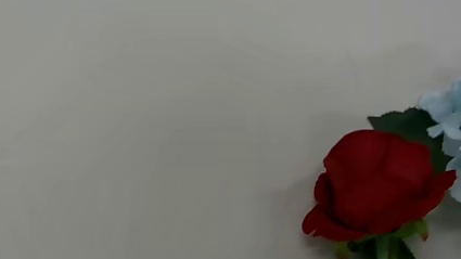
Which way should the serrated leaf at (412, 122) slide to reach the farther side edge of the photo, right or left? left
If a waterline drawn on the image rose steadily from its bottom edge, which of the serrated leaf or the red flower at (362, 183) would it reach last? the serrated leaf
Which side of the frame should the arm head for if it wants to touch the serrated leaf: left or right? right
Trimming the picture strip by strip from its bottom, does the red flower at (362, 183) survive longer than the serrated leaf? no
